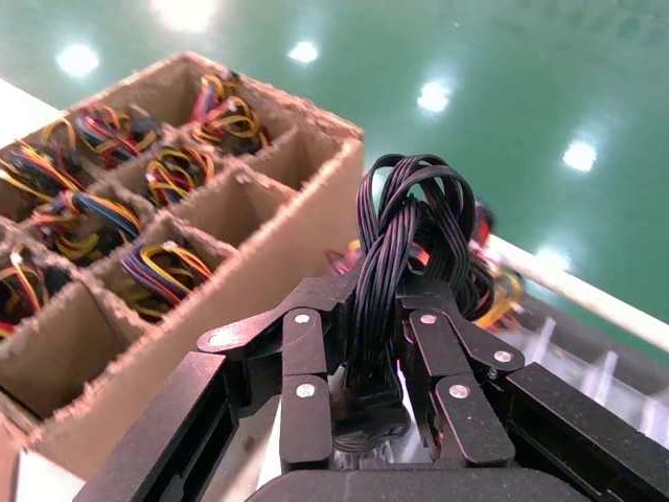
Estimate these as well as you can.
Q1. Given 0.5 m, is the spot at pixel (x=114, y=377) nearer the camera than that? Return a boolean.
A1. True

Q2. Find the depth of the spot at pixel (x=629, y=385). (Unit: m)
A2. 0.522 m from the camera.

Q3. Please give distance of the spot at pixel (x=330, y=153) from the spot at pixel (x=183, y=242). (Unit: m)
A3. Straight line: 0.195 m.

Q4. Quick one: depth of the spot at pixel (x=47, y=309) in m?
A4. Depth: 0.359 m.

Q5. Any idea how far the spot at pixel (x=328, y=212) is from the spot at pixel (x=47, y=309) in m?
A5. Just about 0.263 m.

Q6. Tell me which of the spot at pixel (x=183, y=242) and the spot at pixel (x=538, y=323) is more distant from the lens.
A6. the spot at pixel (x=538, y=323)

